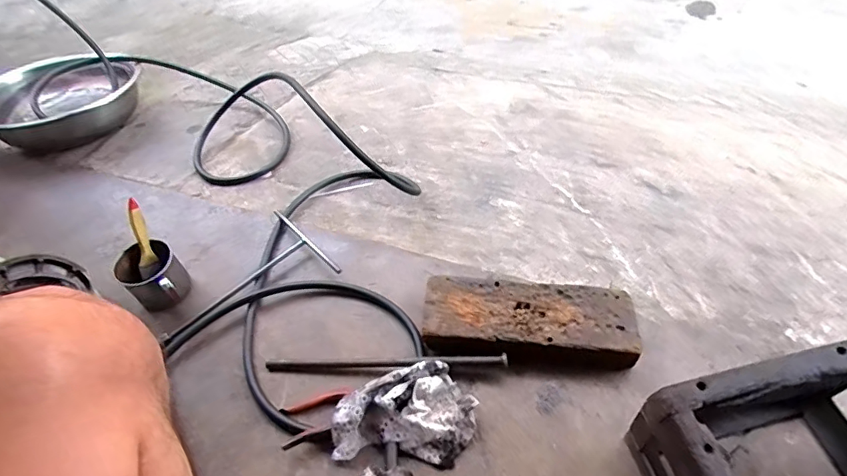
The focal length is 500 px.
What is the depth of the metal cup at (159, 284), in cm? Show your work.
Edges: (130, 245), (174, 306)
Real size ≈ 11.4 cm
Size in pixels = sqrt((174 - 130)^2 + (306 - 245)^2) = 75 px
Distance = focal length * real size / size in pixels = 500 * 11.4 / 75 = 76.0 cm
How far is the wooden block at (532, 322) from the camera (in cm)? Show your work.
Edges: (422, 319), (640, 334)
Real size ≈ 30.8 cm
Size in pixels = sqrt((640 - 422)^2 + (334 - 319)^2) = 219 px
Distance = focal length * real size / size in pixels = 500 * 30.8 / 219 = 70.3 cm
